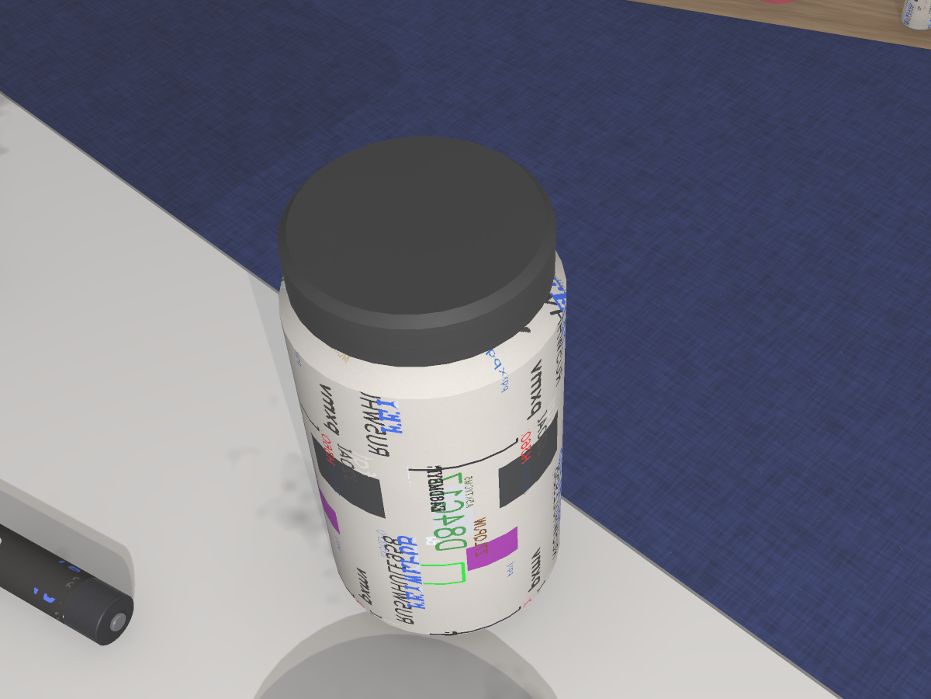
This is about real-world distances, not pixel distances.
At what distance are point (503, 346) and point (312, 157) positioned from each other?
1616 millimetres

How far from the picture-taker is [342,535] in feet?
1.007

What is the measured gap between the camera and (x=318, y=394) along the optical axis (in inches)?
10.37

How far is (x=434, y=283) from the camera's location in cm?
24.3

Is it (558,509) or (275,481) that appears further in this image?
(275,481)

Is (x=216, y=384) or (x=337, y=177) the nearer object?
(x=337, y=177)

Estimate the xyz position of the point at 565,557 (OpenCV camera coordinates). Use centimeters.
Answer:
(2.7, 5.7, 34.3)

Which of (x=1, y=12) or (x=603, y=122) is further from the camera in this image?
(x=1, y=12)

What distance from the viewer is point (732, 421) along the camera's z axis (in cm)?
147.6

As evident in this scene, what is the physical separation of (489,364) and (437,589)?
7.8cm

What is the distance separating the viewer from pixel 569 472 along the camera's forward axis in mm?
1437

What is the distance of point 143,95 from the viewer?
194.5 centimetres

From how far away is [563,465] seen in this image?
1.444m

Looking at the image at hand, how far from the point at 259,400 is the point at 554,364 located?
14.3 cm

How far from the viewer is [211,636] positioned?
332mm

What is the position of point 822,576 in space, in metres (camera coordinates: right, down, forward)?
(0.381, 0.242, 1.334)

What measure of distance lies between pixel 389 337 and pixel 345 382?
18 millimetres
